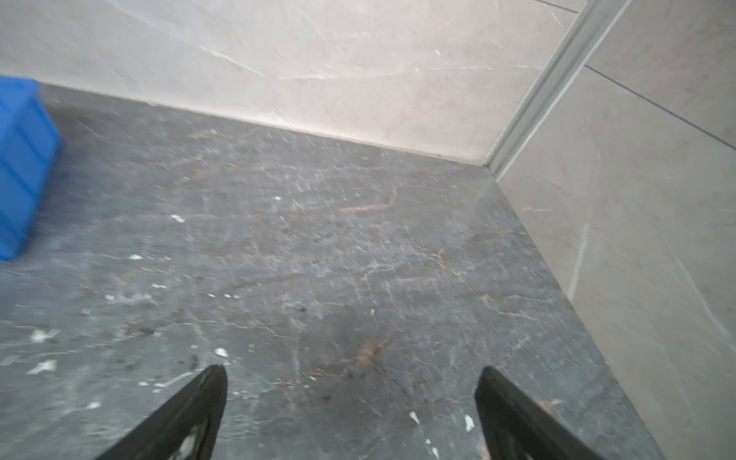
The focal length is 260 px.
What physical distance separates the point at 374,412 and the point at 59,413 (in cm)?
20.6

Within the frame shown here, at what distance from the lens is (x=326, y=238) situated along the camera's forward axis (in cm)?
29.5

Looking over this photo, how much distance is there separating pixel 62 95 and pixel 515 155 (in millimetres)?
725

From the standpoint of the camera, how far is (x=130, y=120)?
1.160 feet

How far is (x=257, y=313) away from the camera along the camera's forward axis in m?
0.226

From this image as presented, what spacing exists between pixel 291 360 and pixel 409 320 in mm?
114

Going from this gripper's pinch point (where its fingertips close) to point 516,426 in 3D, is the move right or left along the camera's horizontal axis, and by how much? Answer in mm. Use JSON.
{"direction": "right", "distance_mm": 45}

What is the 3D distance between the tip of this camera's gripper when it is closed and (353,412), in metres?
0.130

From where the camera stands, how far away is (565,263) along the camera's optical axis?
0.384m

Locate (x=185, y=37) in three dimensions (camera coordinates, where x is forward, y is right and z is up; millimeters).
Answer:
(362, -240, 251)

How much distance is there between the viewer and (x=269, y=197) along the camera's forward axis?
31.6 cm

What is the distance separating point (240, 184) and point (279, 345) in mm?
194

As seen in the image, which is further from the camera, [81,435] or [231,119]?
[231,119]

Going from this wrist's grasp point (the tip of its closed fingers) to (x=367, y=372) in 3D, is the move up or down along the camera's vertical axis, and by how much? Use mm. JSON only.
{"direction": "down", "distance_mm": 62}

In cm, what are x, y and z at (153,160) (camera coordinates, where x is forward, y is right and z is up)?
(31.4, -24.8, 7.7)

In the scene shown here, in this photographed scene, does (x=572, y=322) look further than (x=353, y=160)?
No

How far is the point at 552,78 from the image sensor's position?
0.427m

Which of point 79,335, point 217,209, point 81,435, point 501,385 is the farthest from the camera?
point 217,209

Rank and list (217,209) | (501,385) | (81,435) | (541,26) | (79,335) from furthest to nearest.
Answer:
(541,26), (217,209), (79,335), (81,435), (501,385)

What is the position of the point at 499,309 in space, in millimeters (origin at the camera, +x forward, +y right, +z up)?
(286, 157, -84)

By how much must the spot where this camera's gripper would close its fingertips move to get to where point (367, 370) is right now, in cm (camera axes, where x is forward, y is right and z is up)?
(12.2, 1.0, -6.1)

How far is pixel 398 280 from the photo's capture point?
0.280m

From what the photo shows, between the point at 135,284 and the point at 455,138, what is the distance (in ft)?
1.661

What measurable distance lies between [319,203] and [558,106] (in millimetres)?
426

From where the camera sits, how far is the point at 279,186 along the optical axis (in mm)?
333

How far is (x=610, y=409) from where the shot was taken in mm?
241

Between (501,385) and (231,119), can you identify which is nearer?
(501,385)
